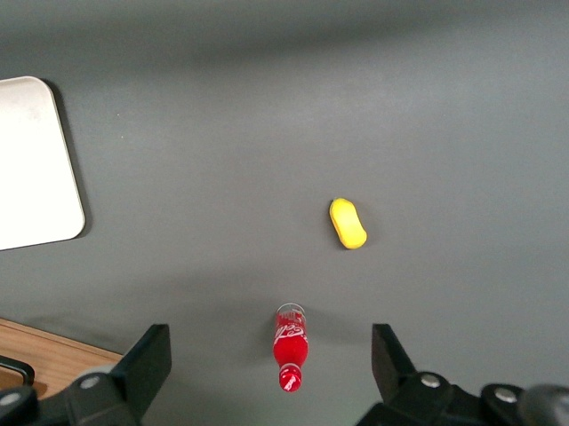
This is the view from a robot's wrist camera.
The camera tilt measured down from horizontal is 82 deg.
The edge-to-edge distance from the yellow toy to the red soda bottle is 14 cm.
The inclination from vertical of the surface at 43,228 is 89 deg.
